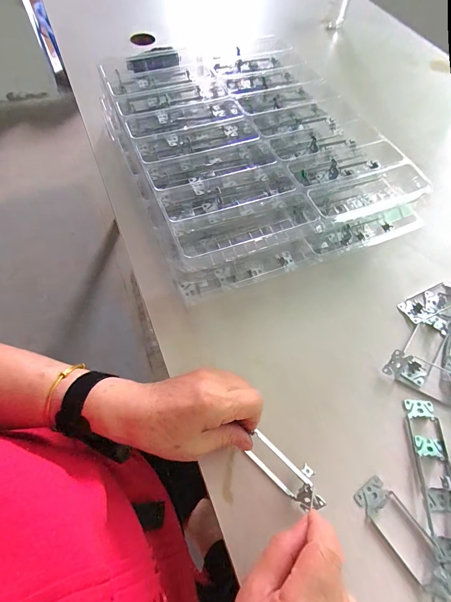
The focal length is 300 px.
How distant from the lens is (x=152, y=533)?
30.7 cm

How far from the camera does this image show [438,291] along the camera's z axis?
0.422 meters

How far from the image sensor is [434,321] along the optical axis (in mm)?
396

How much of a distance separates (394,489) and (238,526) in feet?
0.532

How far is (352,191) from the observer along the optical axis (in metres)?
0.420

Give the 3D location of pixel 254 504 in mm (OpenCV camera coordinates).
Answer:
(28, 198, 296)

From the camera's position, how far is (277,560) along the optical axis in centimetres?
23.1

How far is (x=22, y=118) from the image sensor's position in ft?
5.968

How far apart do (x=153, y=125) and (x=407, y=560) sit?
23.67 inches

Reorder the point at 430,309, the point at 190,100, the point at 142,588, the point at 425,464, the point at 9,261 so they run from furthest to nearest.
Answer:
the point at 9,261
the point at 190,100
the point at 430,309
the point at 425,464
the point at 142,588

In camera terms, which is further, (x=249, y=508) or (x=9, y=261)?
(x=9, y=261)

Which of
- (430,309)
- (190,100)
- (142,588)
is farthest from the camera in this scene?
(190,100)

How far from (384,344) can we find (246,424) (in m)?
0.215

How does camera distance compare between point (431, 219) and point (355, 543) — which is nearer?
point (355, 543)

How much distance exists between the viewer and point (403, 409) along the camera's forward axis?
1.134ft

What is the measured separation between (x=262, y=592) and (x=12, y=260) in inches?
69.32

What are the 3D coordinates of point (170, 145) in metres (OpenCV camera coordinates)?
(-0.080, -0.224, 0.439)

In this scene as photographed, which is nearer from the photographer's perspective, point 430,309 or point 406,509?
point 406,509

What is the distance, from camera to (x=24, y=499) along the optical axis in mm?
190

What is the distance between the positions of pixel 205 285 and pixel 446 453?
320 millimetres

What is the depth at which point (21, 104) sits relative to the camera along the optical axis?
70.67 inches

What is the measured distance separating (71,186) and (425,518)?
1.784 meters

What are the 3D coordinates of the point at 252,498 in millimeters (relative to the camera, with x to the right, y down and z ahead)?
(27, 194, 299)
